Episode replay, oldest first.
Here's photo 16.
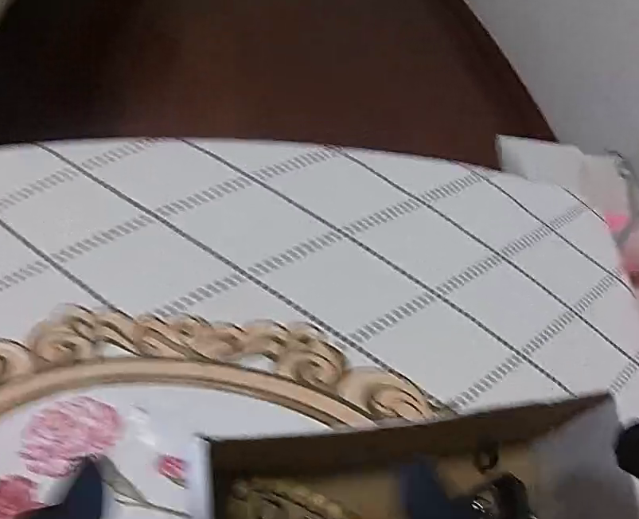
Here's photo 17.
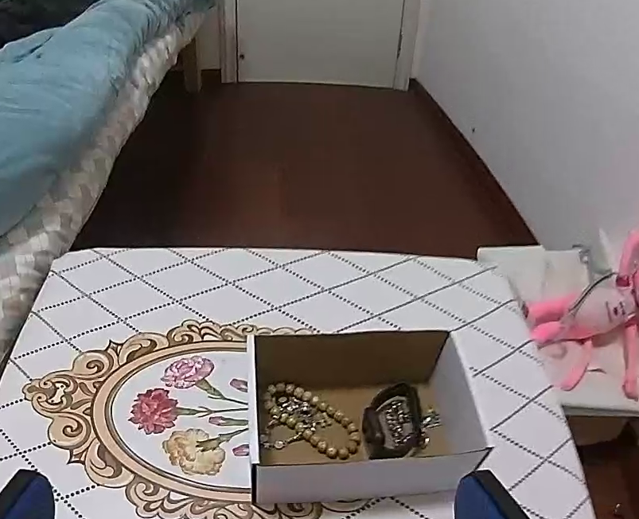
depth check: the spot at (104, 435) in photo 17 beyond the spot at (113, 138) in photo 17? Nope.
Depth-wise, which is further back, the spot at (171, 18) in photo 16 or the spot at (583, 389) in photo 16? The spot at (171, 18) in photo 16.
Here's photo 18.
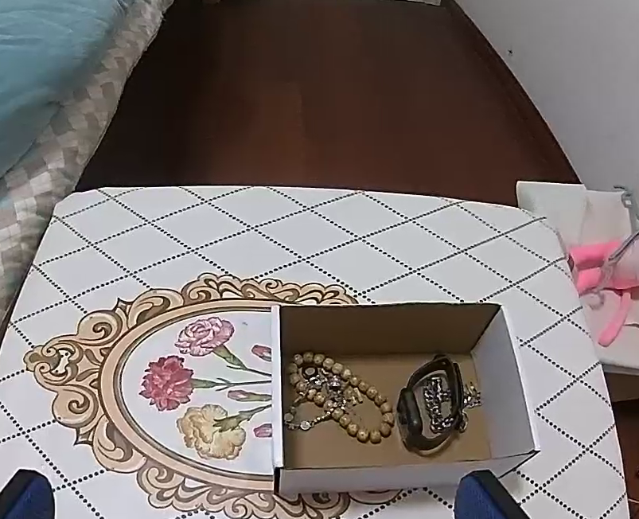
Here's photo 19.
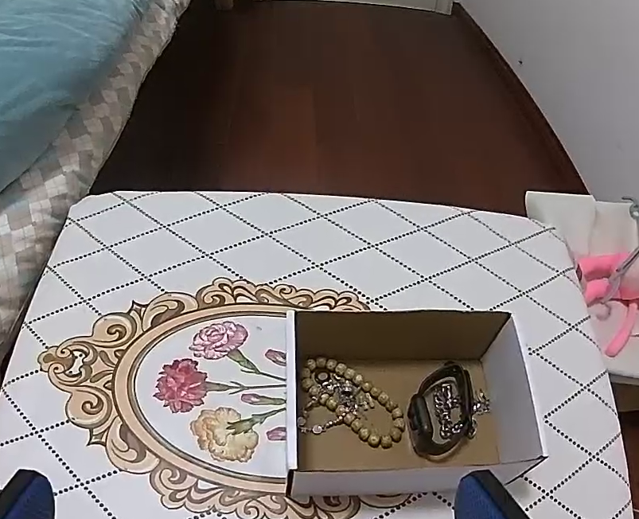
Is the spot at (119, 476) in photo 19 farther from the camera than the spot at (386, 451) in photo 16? Yep.
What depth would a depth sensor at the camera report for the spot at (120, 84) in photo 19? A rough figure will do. 28 inches.
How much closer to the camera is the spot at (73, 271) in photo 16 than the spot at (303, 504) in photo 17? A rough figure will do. 5 inches.
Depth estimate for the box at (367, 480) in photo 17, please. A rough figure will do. 13 inches.
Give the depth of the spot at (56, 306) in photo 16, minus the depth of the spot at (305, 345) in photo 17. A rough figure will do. -7 inches.
